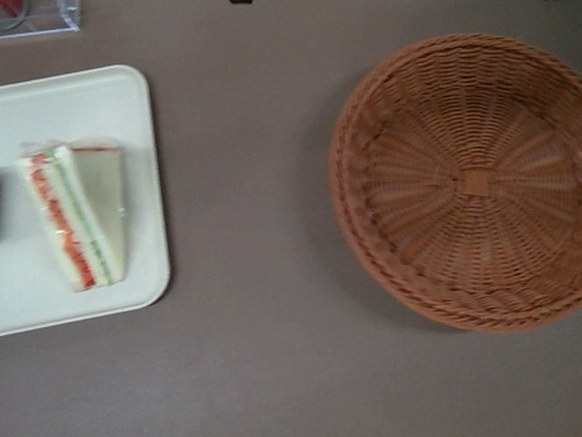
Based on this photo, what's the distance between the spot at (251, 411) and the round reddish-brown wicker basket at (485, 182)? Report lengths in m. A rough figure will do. 0.32 m
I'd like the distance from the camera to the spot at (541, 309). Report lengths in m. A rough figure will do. 0.43 m.
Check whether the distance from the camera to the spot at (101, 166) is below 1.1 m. Yes
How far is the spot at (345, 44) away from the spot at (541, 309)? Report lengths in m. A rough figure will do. Close to 0.34 m.
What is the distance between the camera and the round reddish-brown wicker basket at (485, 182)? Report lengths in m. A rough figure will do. The camera is 0.50 m from the round reddish-brown wicker basket at (485, 182).
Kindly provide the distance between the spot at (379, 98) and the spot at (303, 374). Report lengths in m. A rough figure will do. About 0.28 m, straight-line.
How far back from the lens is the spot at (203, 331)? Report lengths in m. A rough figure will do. It's roughly 0.50 m from the lens.
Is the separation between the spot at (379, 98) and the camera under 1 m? Yes
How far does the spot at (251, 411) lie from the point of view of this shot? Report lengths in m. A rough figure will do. About 0.48 m.
